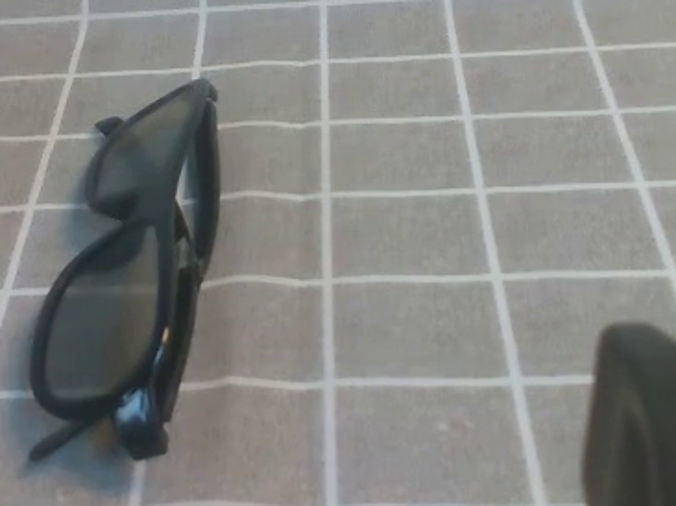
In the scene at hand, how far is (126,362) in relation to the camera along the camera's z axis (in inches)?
11.05

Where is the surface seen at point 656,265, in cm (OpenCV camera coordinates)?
(9.2, 0.3, 33.5)

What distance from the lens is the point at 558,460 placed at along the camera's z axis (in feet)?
0.933

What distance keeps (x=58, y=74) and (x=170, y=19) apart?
5.5 cm

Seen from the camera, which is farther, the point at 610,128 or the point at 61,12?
the point at 61,12

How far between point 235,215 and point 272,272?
2.9cm

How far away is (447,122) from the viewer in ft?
1.276

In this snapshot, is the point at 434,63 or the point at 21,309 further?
the point at 434,63

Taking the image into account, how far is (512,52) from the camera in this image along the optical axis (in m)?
0.419

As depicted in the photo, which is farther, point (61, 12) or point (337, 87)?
point (61, 12)

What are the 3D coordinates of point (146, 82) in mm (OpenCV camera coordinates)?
(-72, -64, 411)

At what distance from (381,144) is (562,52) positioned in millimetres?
87

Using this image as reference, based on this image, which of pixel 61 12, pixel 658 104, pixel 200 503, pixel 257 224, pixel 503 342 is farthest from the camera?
pixel 61 12

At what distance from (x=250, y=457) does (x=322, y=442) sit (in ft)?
0.062

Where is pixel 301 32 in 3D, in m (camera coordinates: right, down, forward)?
(-0.014, -0.087, 0.434)

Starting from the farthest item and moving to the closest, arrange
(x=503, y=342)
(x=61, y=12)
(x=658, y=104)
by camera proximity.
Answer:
(x=61, y=12) > (x=658, y=104) > (x=503, y=342)

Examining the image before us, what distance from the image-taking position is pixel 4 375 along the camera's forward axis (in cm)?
30.5

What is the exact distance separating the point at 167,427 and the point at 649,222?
0.526 ft

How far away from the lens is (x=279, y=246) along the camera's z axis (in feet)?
1.127

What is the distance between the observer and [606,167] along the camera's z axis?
1.211ft

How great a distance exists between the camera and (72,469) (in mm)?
282

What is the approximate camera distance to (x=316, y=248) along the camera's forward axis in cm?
34.3

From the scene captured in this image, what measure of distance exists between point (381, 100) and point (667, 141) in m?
0.096
